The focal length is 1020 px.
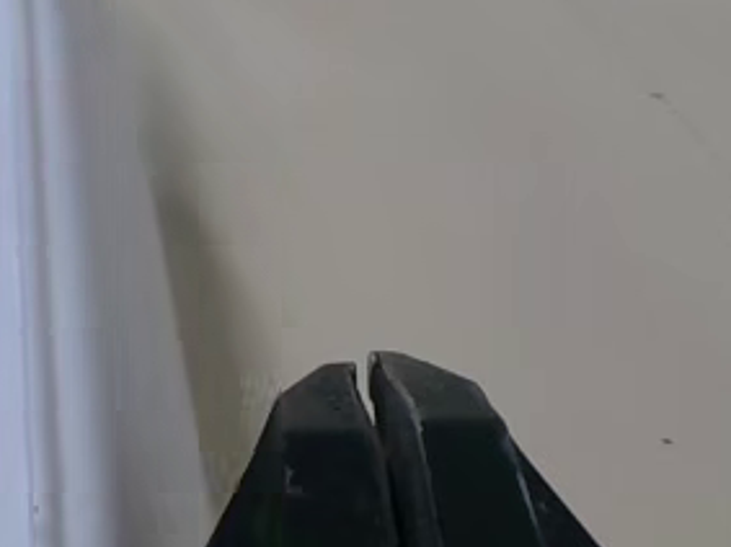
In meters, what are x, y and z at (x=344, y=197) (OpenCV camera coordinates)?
(-0.005, -0.018, 0.249)

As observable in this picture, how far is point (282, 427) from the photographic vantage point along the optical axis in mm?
80

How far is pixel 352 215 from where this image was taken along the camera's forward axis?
0.245 m

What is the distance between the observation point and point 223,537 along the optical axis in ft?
0.232

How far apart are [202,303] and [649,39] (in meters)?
0.168

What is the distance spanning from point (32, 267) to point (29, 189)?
1.1 centimetres

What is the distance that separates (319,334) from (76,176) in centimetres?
12.0

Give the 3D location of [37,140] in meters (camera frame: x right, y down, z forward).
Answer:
(-0.035, -0.014, 0.105)

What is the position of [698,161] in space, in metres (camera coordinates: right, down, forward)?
(0.087, -0.029, 0.277)

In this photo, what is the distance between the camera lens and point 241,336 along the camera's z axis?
0.217 meters

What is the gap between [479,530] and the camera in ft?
0.223

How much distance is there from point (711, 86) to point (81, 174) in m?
0.237

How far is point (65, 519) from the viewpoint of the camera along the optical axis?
0.074m

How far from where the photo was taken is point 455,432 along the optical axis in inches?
3.00

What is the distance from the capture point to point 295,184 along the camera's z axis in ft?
0.816

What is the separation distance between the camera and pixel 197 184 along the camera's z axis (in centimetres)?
24.5
